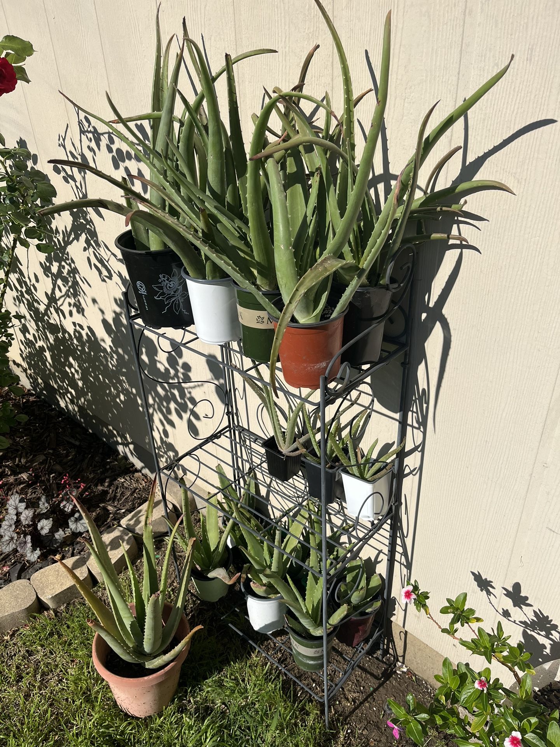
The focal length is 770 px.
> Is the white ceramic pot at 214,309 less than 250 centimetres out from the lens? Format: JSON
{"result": true}
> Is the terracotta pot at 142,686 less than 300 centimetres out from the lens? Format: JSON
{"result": true}
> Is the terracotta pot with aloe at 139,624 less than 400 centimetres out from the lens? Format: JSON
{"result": true}
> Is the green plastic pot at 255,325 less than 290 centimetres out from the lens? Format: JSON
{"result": true}
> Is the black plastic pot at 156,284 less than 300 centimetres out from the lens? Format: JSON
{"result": true}
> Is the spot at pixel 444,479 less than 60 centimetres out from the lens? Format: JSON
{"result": false}
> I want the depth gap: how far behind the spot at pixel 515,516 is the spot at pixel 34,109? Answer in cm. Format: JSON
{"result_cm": 66}
